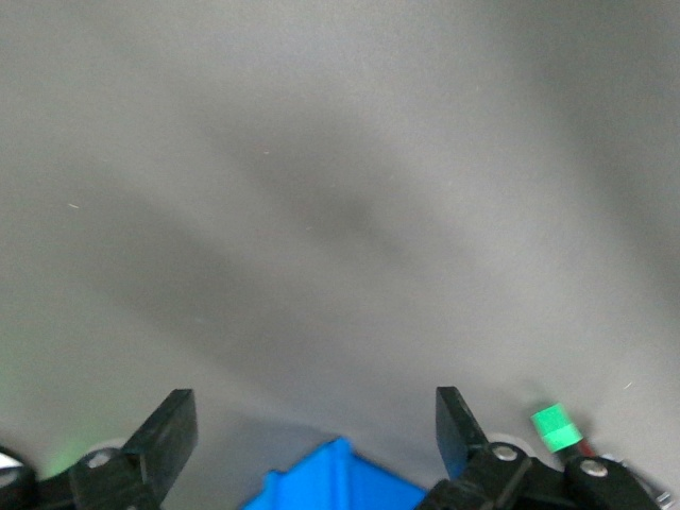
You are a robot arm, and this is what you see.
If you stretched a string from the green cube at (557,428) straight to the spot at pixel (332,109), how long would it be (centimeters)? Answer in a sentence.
I'd say 46.8 cm.
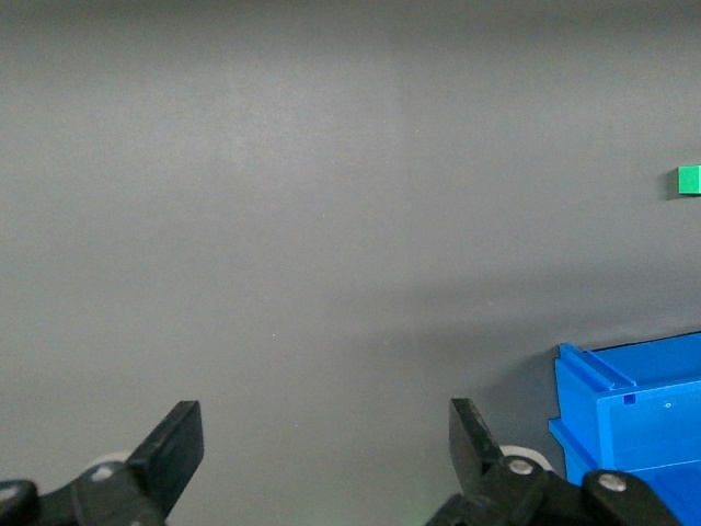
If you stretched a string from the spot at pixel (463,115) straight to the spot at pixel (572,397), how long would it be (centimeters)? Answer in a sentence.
I'd say 39.8 cm.
